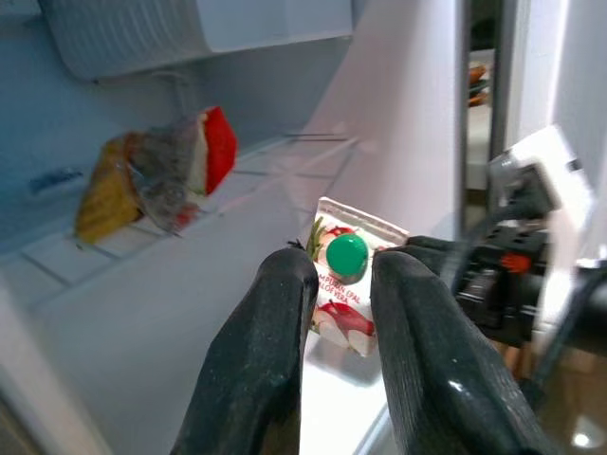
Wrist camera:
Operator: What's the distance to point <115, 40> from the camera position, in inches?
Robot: 13.5 in
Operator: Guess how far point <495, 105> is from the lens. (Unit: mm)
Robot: 355 mm
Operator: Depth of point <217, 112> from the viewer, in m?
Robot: 0.296 m
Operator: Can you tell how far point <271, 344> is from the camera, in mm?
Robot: 63 mm
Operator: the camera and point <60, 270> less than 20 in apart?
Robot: Yep
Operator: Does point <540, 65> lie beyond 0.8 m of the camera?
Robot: Nope
